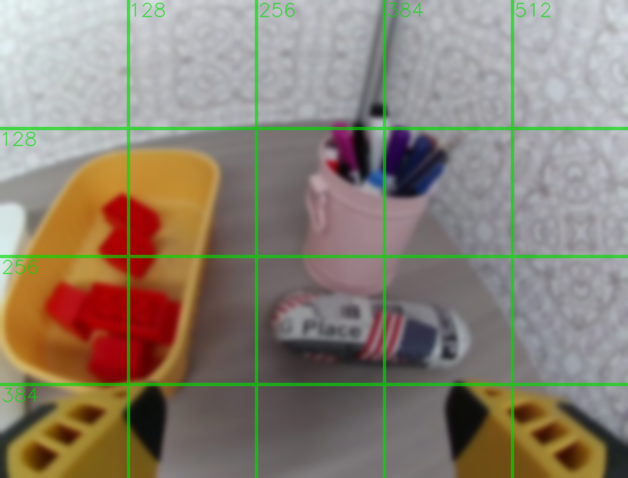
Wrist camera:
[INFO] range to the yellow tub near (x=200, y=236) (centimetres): 23
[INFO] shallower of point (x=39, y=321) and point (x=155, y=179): point (x=39, y=321)
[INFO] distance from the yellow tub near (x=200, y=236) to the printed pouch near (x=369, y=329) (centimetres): 14
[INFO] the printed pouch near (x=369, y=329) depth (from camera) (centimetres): 23
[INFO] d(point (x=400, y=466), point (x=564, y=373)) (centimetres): 24
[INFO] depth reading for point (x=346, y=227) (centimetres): 24
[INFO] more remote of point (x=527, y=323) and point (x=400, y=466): point (x=527, y=323)
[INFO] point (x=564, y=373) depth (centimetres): 27
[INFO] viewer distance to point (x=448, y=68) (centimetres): 38
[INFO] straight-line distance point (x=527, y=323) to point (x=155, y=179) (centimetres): 45
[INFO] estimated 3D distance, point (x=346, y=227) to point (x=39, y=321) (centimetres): 27
